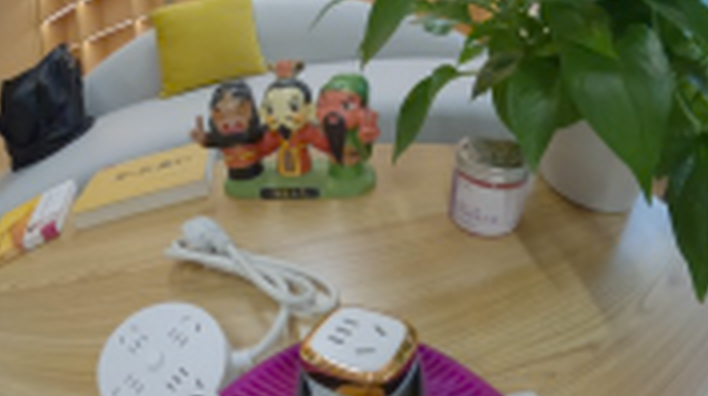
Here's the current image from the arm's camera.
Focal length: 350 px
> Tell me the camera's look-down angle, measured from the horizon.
33 deg.
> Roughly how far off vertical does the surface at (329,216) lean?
90 deg.
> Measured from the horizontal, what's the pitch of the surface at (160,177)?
1 deg.
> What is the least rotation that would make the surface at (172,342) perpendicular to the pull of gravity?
1 deg.
